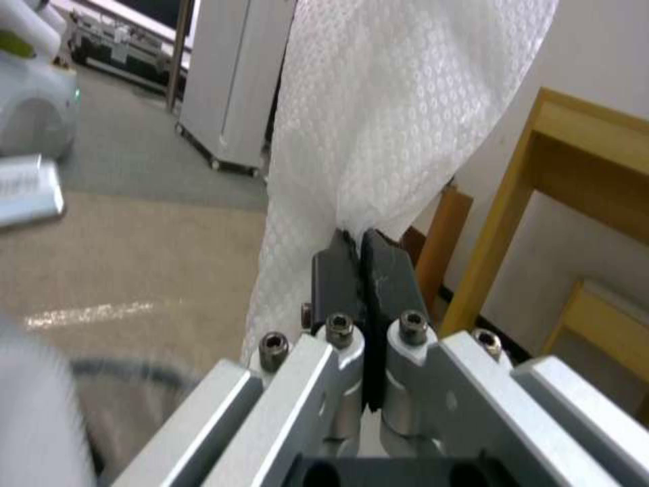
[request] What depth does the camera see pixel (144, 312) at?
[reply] 0.80 m.
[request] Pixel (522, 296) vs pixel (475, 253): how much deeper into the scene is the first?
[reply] 0.31 m.
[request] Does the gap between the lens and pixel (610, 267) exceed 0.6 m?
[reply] Yep.
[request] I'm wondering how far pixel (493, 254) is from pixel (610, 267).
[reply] 0.50 m.
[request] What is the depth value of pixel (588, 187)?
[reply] 1.29 m.
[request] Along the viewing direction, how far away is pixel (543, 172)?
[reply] 1.40 m.
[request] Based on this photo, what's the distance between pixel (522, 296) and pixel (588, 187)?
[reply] 0.47 m.
